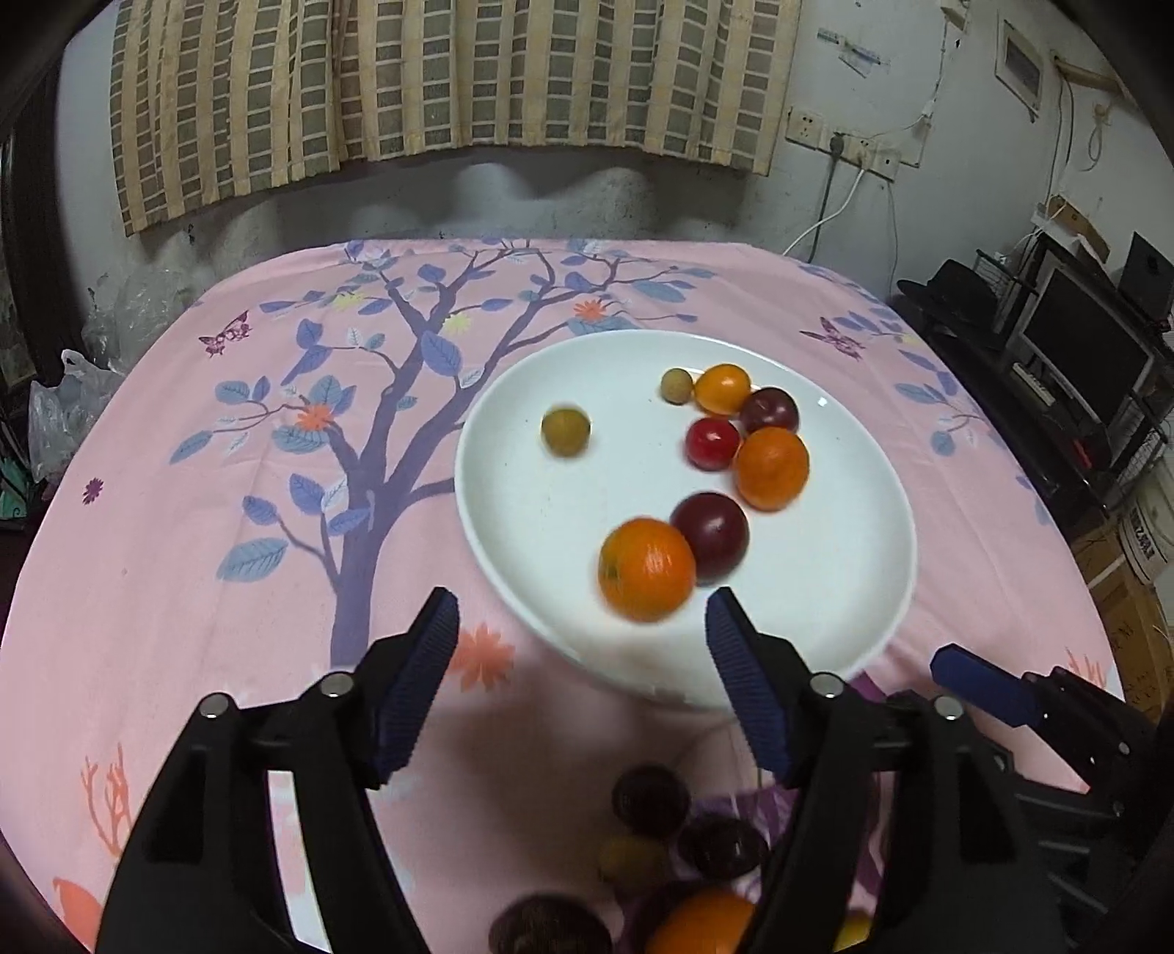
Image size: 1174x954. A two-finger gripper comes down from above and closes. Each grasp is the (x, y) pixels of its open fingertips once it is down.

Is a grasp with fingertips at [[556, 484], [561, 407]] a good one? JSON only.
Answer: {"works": true}

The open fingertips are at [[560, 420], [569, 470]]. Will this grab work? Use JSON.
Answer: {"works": true}

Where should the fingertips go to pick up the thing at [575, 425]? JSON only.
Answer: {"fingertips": [[511, 448], [614, 437]]}

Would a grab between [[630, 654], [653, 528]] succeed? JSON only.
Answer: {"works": true}

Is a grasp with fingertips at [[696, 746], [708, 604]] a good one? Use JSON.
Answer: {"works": false, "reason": "slips"}

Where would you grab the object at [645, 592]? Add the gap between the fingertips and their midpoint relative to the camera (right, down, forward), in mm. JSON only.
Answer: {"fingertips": [[566, 594], [706, 579]], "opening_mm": 64, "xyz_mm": [26, 46, 193]}

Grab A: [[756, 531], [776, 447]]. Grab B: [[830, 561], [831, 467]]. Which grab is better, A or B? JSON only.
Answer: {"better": "A", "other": "misses"}

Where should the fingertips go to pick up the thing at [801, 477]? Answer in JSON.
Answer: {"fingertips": [[702, 457], [823, 501]]}

